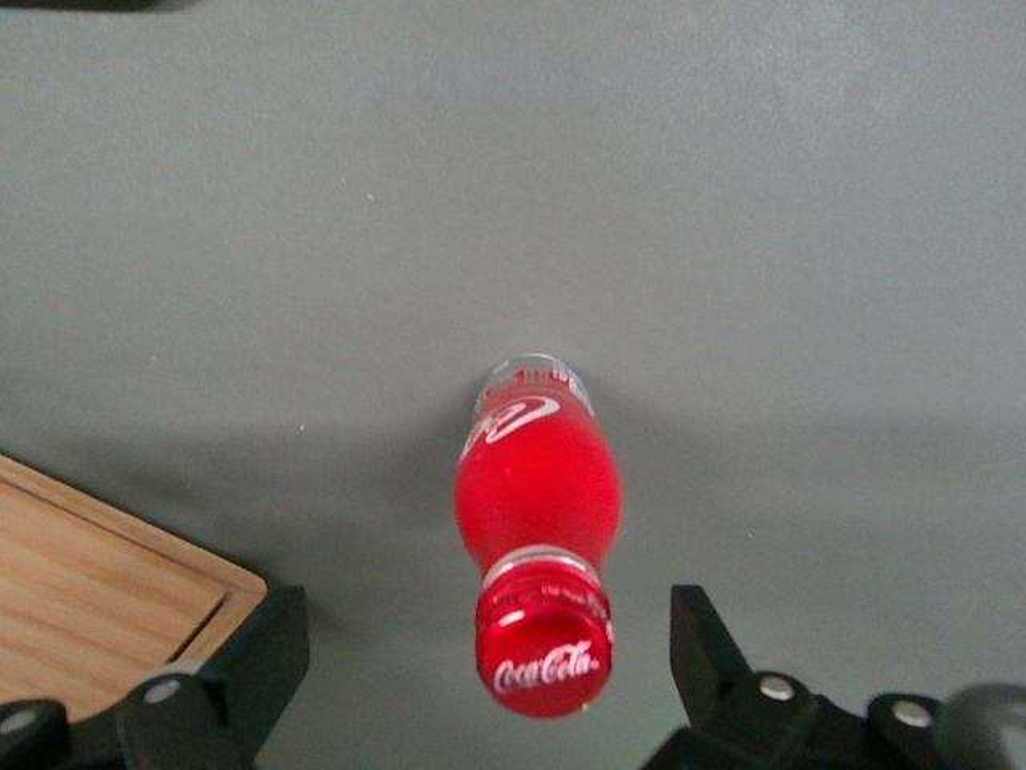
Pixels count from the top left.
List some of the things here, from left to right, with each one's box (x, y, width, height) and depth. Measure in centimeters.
1. wooden cutting board: [0, 456, 266, 264], 24.2 cm
2. red Coca-Cola bottle: [455, 355, 165, 362], 15.5 cm

